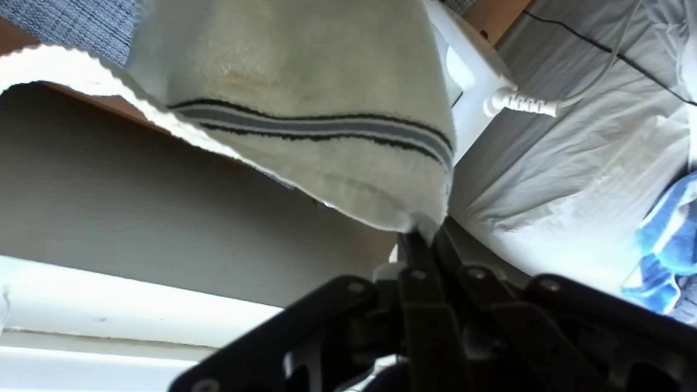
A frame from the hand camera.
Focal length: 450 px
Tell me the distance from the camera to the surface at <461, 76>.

It's 15.0 inches away.

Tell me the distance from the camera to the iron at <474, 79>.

It's 14.6 inches away.

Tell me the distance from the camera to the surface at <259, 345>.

It's 3.8 inches away.

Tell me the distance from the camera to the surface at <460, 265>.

It's 5.3 inches away.

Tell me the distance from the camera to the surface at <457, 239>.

It's 28.9 inches away.

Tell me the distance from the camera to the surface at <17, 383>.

It's 15.0 inches away.

